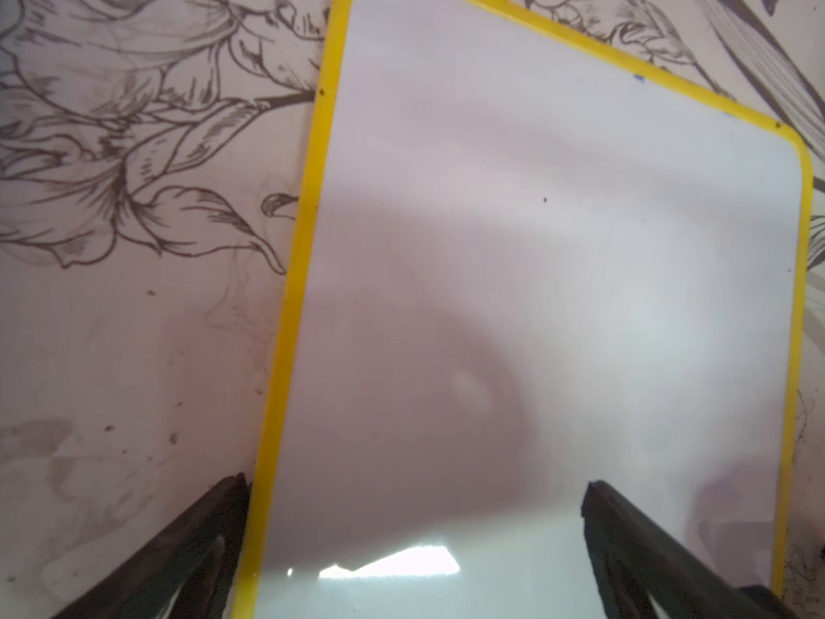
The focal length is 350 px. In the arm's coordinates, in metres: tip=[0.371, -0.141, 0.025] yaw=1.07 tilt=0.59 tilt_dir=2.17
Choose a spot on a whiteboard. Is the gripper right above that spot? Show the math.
Whiteboard: pixel (548, 289)
Spot straight below the gripper: (404, 478)
Error right in the picture: about 0.052 m
Error up in the picture: about 0.056 m
Picture right, in the arm's axes = (cos(yaw), sin(yaw)) = (cos(1.07), sin(1.07)) = (0.480, 0.877)
Picture up, in the arm's axes = (-sin(yaw), cos(yaw)) = (-0.877, 0.480)
Move = error right * picture right + error up * picture up = 0.052 * (0.480, 0.877) + 0.056 * (-0.877, 0.480) = (-0.024, 0.072) m
New position = tip + move = (0.371, -0.141) + (-0.024, 0.072) = (0.347, -0.069) m
Distance to move = sqrt((-0.024)^2 + 0.072^2) = 0.076 m
Lined up (within 0.02 m)? 0.076 >= 0.02, so no
